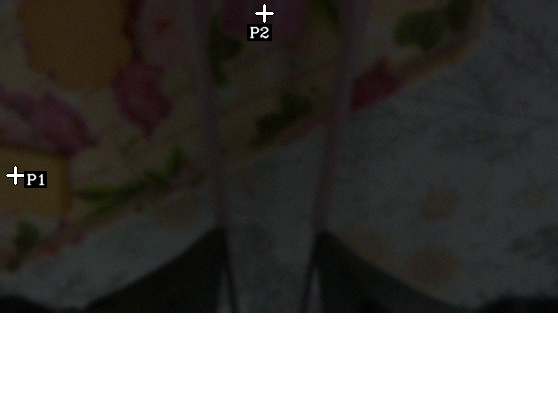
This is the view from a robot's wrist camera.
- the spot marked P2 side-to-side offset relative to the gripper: left 2 millimetres
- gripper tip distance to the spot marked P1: 143 millimetres
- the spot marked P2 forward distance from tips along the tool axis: 60 millimetres
